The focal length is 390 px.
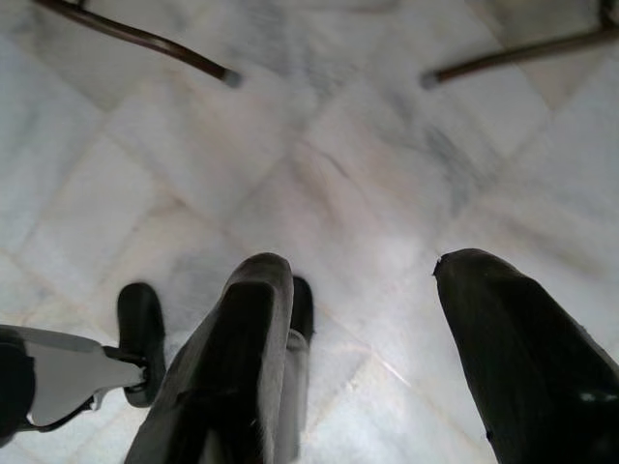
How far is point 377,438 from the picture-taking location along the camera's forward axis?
2.093 ft

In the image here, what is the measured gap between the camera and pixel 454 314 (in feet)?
0.30

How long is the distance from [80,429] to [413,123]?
29.61 inches

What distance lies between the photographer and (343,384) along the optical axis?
25.25 inches

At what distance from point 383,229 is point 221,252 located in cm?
27.0

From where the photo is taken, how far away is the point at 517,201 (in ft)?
2.09

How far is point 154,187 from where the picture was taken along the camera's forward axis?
653 mm

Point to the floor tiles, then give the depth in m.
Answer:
[388,125], 0.645 m

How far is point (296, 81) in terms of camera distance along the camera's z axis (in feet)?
2.13

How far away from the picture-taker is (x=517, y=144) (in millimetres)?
639

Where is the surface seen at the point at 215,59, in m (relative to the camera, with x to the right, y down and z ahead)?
(-0.157, -0.281, 0.650)

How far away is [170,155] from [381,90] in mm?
366

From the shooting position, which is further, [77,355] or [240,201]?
[240,201]

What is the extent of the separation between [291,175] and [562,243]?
455 millimetres

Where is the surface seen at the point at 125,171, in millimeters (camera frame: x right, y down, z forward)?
(-308, -95, 654)

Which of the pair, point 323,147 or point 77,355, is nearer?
point 77,355

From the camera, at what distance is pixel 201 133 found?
651 millimetres
